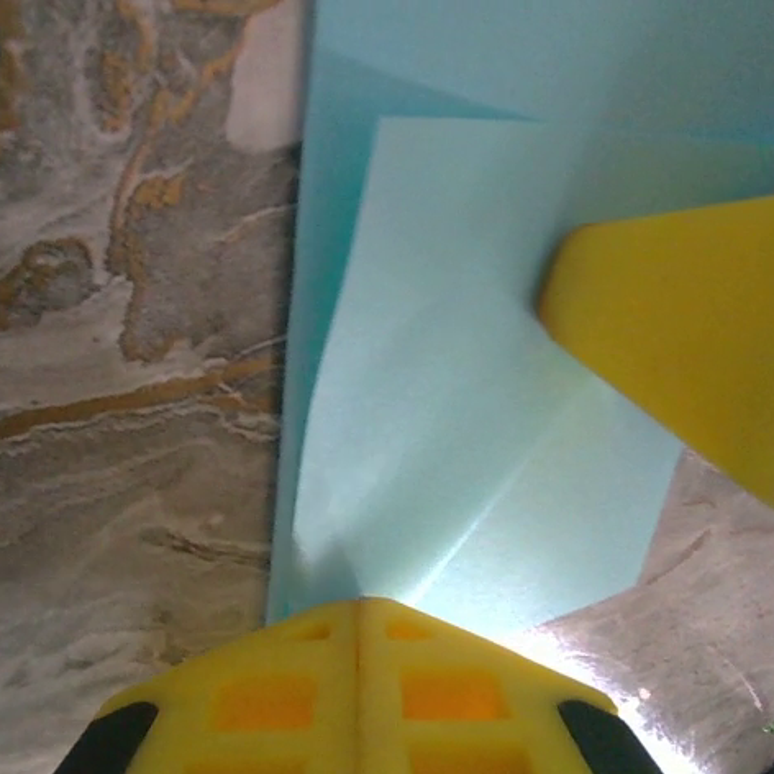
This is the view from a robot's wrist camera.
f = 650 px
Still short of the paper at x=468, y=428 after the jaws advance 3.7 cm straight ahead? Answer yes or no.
no
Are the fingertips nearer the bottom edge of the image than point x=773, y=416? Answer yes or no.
Yes.
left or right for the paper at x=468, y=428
To reach the paper at x=468, y=428, the hand has to go right.
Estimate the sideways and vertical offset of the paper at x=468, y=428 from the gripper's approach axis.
To center the paper at x=468, y=428 on the tool axis, the gripper moves 1.7 cm right and 2.5 cm up.
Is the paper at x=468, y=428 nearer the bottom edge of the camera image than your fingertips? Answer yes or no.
No.
